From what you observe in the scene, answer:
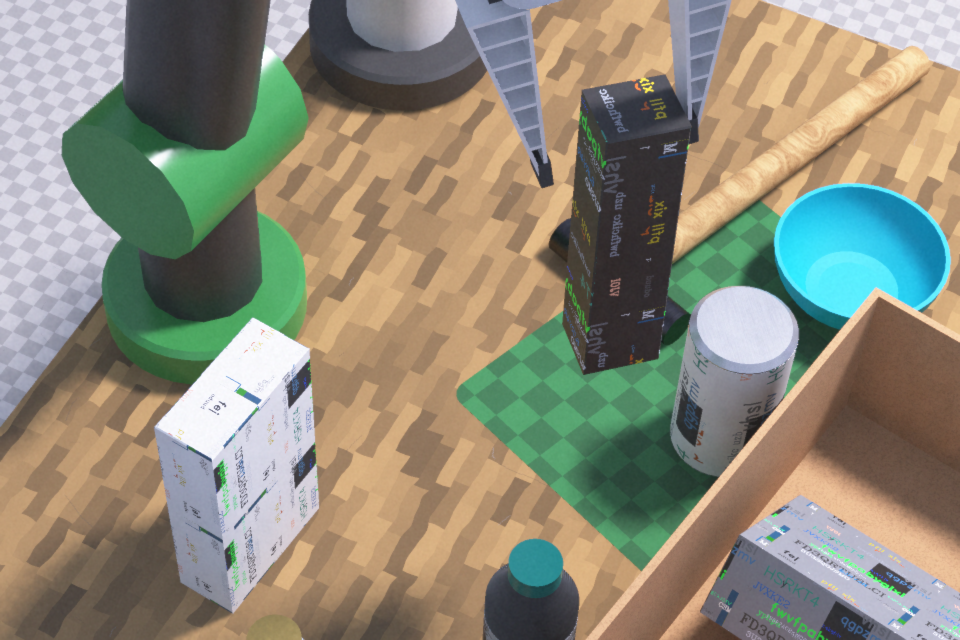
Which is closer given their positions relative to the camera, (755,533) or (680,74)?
(680,74)

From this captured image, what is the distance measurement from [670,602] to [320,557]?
0.220 meters

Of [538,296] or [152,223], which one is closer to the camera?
[152,223]

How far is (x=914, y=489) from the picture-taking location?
1322mm

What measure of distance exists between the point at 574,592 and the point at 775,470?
185 millimetres

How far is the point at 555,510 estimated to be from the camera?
1.308 meters

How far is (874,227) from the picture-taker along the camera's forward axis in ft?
4.697

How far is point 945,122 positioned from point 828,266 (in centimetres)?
17.3

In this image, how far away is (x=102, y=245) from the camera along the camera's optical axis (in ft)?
7.223

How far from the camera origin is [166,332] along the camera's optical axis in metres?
1.340

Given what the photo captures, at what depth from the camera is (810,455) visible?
1335 mm

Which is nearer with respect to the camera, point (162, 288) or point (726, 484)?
point (726, 484)

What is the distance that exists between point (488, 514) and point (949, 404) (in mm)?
295

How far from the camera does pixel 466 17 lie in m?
0.920

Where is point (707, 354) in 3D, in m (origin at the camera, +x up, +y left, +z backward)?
(-0.021, -0.136, -1.236)

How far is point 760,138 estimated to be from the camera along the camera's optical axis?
1504 millimetres

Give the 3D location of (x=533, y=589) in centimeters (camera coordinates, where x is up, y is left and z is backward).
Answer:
(-14.6, -2.9, -112.7)

